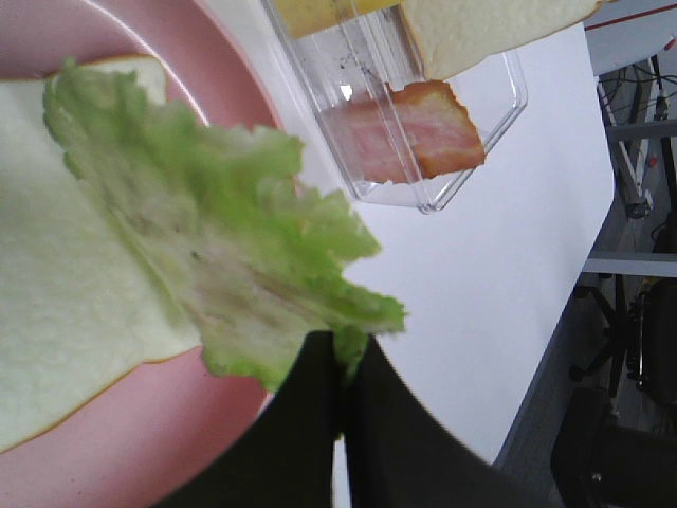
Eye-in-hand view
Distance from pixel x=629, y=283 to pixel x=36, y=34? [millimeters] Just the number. 3123
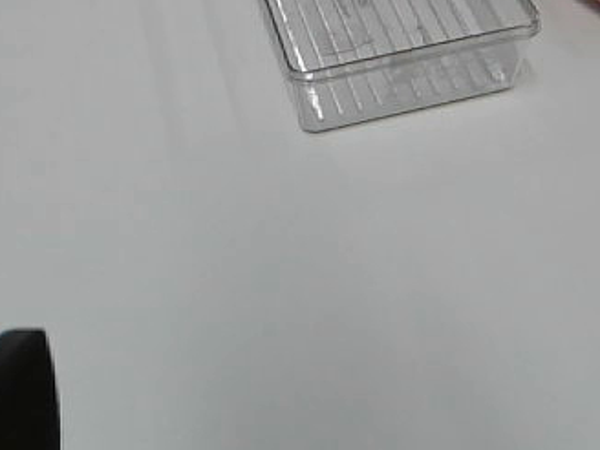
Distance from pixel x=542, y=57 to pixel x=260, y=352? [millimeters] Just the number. 235
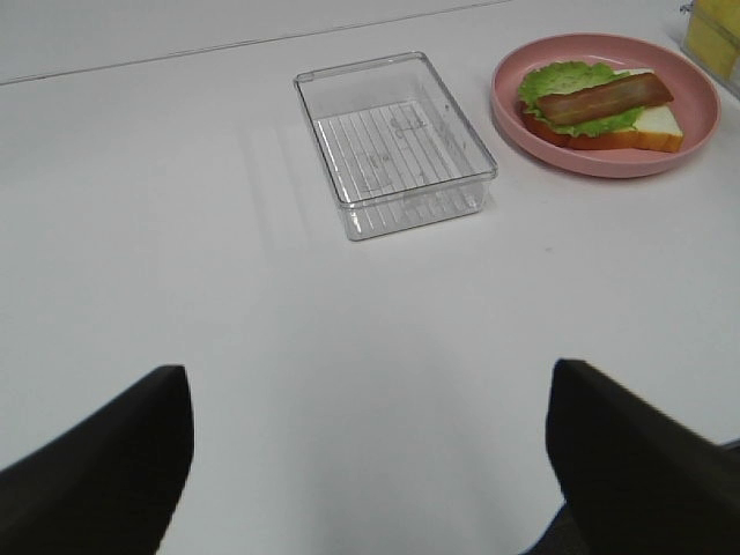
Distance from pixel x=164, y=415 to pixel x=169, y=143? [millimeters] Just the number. 502
